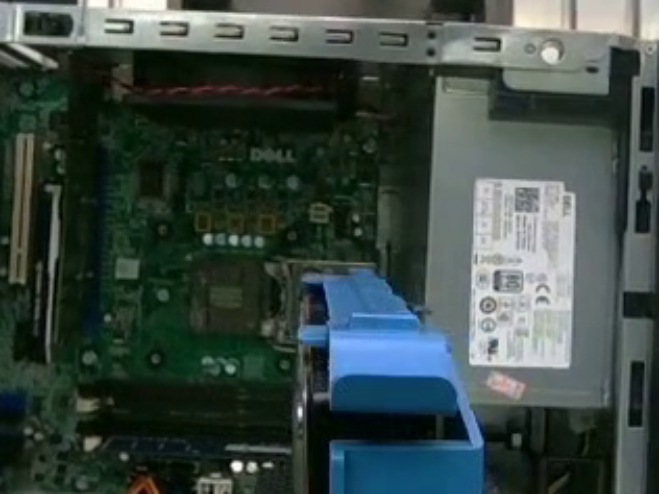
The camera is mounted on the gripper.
Is the spot at pixel (311, 259) more than 200 millimetres from where the picture was taken?
yes
How far is it from the spot at pixel (136, 101) over to the spot at pixel (401, 390)? (Unit: mm) Write numbers in words.
two hundred fifty-seven millimetres
Estimate the distance that separates the spot at pixel (251, 51) and the spot at pixel (507, 40). (Unit: mm) Write numbers in words.
one hundred four millimetres
In terms of distance from the camera, by what margin does the spot at pixel (497, 171) exceed the spot at pixel (401, 390)? (Unit: mm) Write numbers in words.
two hundred thirty-two millimetres
The spot at pixel (507, 40) is how far from the camera? (Unit: mm) Write numbers in words.
three hundred thirty-one millimetres
Tell me the distance from the viewpoint to the spot at pixel (136, 101). (Unit: mm) Write numbers in words.
three hundred forty millimetres
I want to know how far the spot at pixel (311, 259) is from the spot at pixel (478, 340). (Unit: mm) Write numbers in words.
one hundred fifty-eight millimetres
